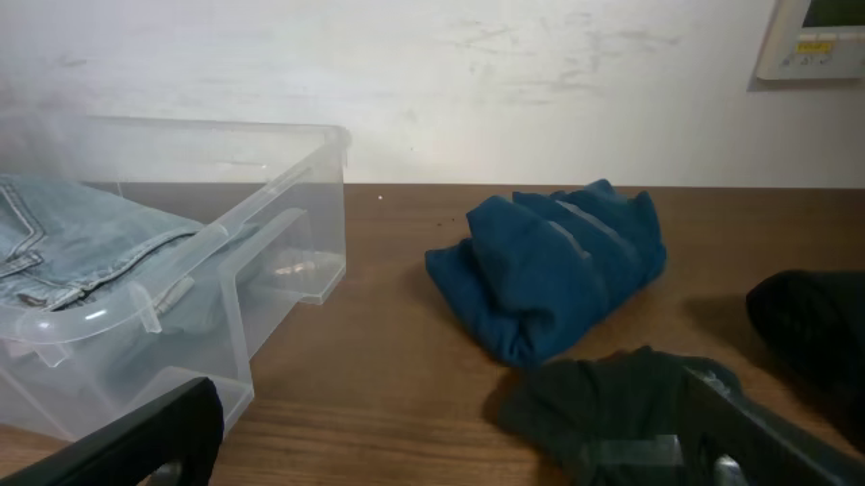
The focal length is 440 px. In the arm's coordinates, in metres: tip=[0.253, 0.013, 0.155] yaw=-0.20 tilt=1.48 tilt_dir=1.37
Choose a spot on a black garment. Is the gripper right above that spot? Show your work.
Black garment: pixel (584, 402)
Where the gripper would land: below the image
Gap right in the image ~ 0.088 m
Gap up in the image ~ 0.111 m
Image right, in the arm's axes = (cos(yaw), sin(yaw)) = (cos(-0.20), sin(-0.20)) = (0.980, -0.199)
Image up, in the arm's axes = (-sin(yaw), cos(yaw)) = (0.199, 0.980)
Move = gap right * image right + gap up * image up = 0.088 * (0.980, -0.199) + 0.111 * (0.199, 0.980) = (0.108, 0.091) m
Target = tip + move = (0.253, 0.013) + (0.108, 0.091) = (0.361, 0.104) m
Length of the move = sqrt(0.108**2 + 0.091**2) = 0.141 m
Lined up (within 0.02 m)? 0.141 >= 0.02, so no
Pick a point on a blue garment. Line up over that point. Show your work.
Blue garment: pixel (562, 250)
Where the gripper would land: below the image
Gap right in the image ~ 0.091 m
Gap up in the image ~ 0.197 m
Image right, in the arm's axes = (cos(yaw), sin(yaw)) = (cos(-0.20), sin(-0.20)) = (0.980, -0.199)
Image up, in the arm's axes = (-sin(yaw), cos(yaw)) = (0.199, 0.980)
Move = gap right * image right + gap up * image up = 0.091 * (0.980, -0.199) + 0.197 * (0.199, 0.980) = (0.128, 0.175) m
Target = tip + move = (0.253, 0.013) + (0.128, 0.175) = (0.381, 0.188) m
Length of the move = sqrt(0.128**2 + 0.175**2) = 0.217 m
Already lined up (within 0.02 m)? 0.217 >= 0.02, so no
